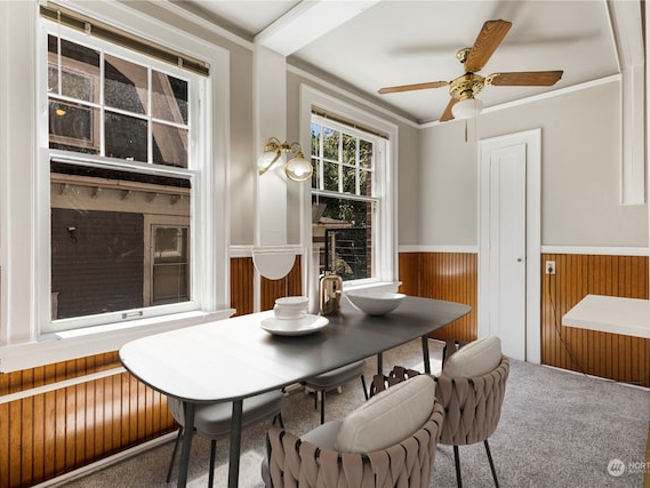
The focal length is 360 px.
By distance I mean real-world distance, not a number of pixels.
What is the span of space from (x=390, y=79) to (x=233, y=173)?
1729 millimetres

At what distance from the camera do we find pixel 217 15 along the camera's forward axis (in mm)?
2379

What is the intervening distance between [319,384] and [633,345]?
2786 mm

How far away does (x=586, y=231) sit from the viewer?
3239 mm

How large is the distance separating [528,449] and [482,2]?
2662mm

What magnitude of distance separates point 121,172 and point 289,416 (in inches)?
74.1

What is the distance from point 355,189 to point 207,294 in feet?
6.37

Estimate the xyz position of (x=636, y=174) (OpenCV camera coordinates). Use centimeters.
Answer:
(204, -46, 234)

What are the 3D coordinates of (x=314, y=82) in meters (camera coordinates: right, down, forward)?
(-0.09, -1.39, 3.11)

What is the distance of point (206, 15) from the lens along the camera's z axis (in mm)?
2348

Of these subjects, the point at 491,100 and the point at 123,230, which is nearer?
the point at 123,230

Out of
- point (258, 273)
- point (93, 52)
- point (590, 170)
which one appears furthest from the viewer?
point (590, 170)

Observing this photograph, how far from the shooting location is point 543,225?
11.3 feet

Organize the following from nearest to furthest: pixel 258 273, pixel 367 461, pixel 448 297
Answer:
pixel 367 461 < pixel 258 273 < pixel 448 297

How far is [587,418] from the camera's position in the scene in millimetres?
2436

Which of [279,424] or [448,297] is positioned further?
[448,297]

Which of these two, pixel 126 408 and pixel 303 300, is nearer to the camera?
pixel 303 300

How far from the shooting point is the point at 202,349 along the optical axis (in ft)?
4.47

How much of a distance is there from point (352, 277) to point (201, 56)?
2.37m

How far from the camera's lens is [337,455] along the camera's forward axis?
3.04ft

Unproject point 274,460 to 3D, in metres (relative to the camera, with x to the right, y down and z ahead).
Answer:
(-0.14, 0.62, 1.04)

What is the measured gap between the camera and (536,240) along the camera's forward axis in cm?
348

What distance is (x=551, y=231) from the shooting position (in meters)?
3.42
